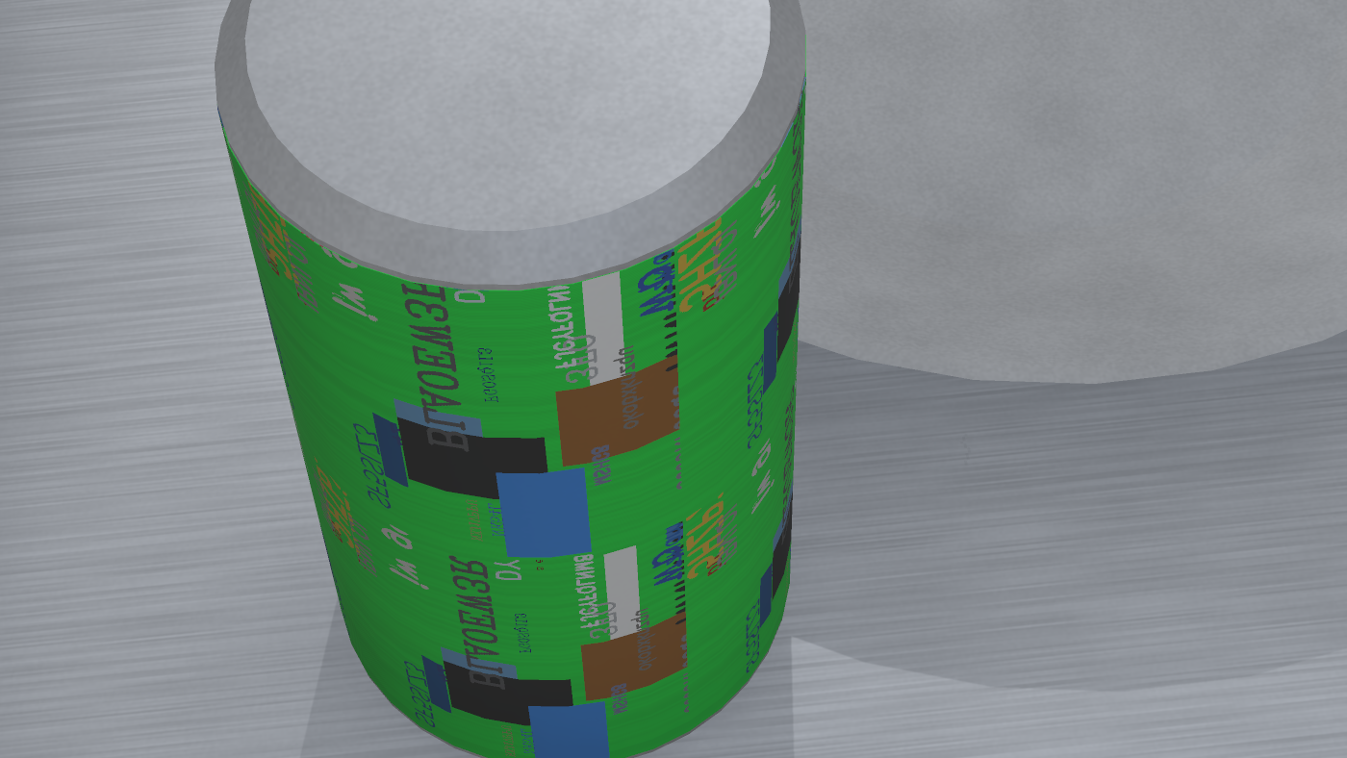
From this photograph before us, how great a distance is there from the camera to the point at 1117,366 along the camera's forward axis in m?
0.387

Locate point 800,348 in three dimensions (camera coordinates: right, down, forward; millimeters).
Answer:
(20, -5, 418)

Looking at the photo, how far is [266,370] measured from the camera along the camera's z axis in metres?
0.418

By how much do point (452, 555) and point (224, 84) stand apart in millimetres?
68

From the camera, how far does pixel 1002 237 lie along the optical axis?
1.391 feet

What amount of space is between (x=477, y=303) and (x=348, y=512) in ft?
0.205

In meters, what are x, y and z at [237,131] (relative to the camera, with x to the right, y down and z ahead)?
(-0.047, -0.027, 0.291)

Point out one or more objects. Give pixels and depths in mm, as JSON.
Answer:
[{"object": "can", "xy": [536, 342], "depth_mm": 288}]

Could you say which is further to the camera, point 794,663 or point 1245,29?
point 1245,29

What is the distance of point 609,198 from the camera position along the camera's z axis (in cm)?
28.1

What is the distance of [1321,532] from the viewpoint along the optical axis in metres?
0.398

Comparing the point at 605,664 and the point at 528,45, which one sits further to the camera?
the point at 605,664

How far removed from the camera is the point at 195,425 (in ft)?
1.353

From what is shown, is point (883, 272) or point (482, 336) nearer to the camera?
point (482, 336)

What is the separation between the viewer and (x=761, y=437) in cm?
33.2

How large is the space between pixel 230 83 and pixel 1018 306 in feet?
0.498

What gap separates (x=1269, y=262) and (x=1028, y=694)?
0.079 metres

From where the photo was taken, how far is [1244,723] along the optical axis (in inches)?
14.96
